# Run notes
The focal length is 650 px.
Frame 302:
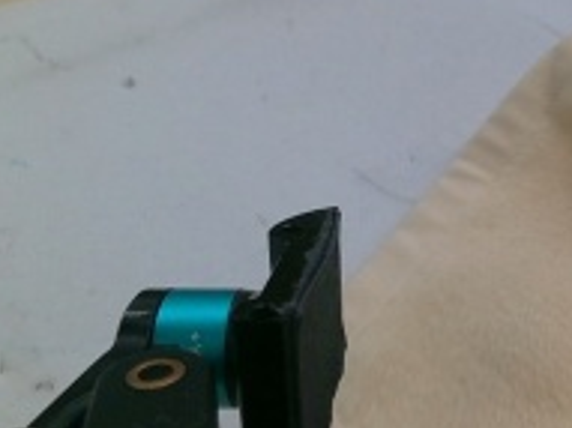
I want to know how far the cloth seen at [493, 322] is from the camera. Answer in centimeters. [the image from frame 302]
19.8 cm.
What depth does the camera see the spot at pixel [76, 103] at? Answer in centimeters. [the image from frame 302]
28.9 cm.
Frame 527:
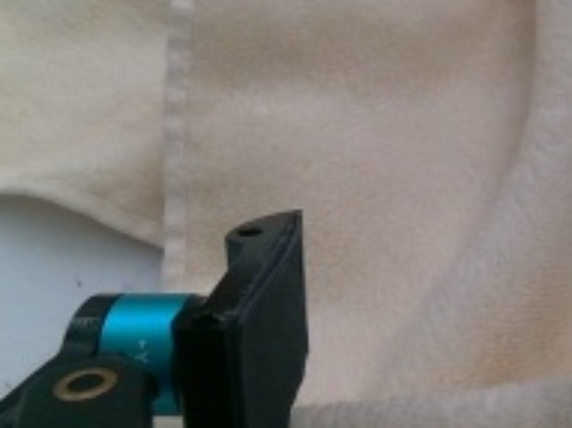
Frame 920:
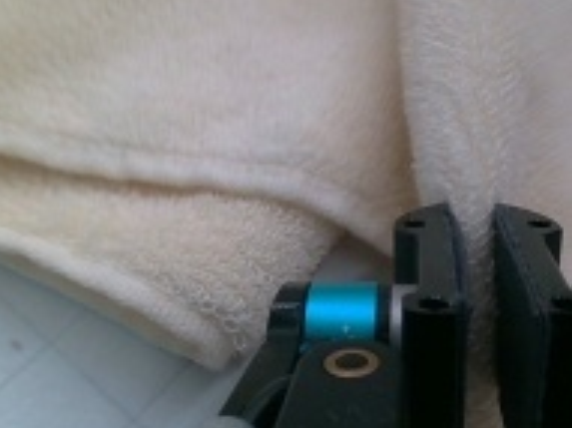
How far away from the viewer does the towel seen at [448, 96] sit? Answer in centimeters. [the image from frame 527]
22.3 cm.
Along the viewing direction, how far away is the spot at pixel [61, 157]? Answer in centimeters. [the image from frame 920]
13.8 cm.
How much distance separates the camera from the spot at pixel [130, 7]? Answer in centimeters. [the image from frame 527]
30.0 cm.
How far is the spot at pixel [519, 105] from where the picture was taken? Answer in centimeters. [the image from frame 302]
24.2 cm.
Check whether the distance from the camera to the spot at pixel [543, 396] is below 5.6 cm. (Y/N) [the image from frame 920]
N.
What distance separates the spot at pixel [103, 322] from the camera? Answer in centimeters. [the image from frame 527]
8.4 cm.
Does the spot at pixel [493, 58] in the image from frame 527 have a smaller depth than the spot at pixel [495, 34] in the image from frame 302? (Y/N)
Y.
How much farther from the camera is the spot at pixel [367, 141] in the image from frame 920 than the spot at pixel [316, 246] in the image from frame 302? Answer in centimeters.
4.6 cm.
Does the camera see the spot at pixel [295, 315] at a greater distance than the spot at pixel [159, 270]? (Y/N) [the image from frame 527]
N.
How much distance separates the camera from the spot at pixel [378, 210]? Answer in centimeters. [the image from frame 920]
12.7 cm.
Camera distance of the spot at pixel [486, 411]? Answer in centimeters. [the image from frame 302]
17.8 cm.
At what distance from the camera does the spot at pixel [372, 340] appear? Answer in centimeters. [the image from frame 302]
19.9 cm.
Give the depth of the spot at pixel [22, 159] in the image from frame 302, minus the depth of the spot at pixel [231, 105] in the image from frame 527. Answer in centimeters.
4.0 cm.
